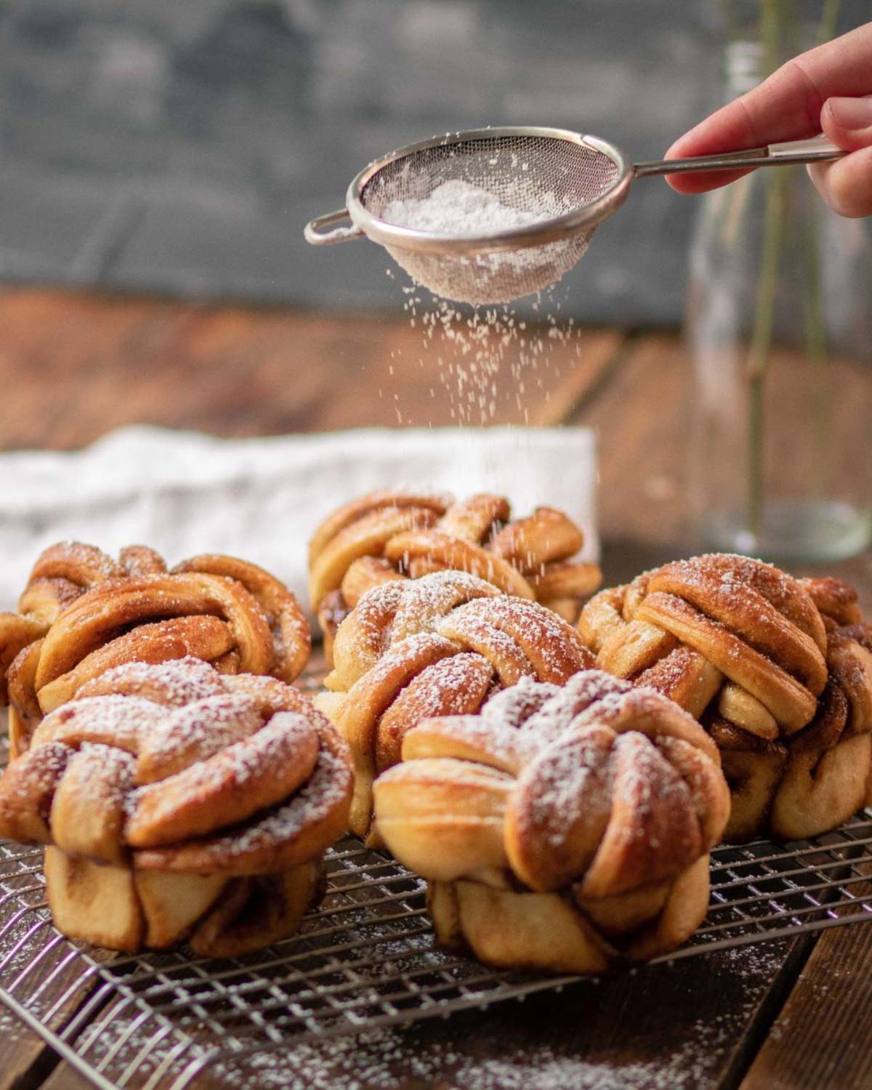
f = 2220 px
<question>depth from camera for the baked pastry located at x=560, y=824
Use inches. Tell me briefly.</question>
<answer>Its depth is about 18.8 inches.</answer>
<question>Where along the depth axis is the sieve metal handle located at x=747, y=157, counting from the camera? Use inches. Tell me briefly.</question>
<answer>Depth: 22.7 inches.</answer>
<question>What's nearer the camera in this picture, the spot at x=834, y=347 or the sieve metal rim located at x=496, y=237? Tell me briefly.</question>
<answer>It looks like the sieve metal rim located at x=496, y=237 is nearer.</answer>
